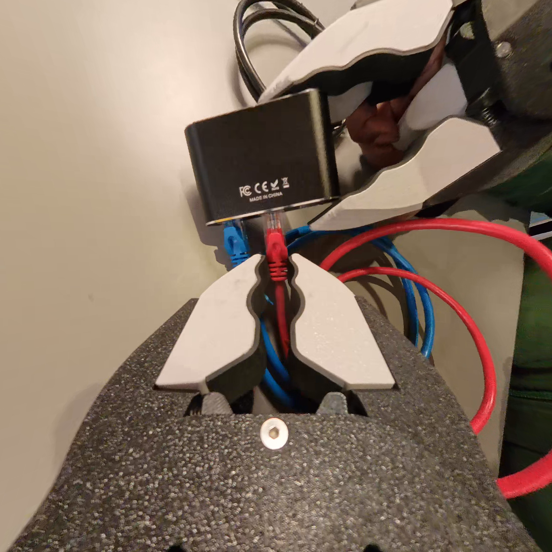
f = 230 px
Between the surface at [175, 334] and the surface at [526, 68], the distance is 0.18 m.
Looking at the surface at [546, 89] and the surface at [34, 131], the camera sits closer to the surface at [546, 89].
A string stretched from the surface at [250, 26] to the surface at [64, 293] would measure 0.23 m.
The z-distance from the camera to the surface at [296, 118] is 0.11 m.
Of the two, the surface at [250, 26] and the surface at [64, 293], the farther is the surface at [250, 26].
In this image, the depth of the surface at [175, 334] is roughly 0.08 m.
